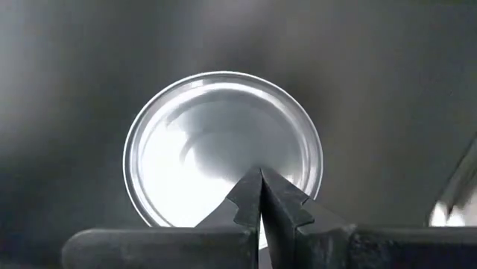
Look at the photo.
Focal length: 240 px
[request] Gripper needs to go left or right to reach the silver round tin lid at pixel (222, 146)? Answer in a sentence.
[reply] To reach the silver round tin lid at pixel (222, 146), the hand has to go left.
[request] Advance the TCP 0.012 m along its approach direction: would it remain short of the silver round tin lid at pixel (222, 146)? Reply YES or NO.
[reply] YES.
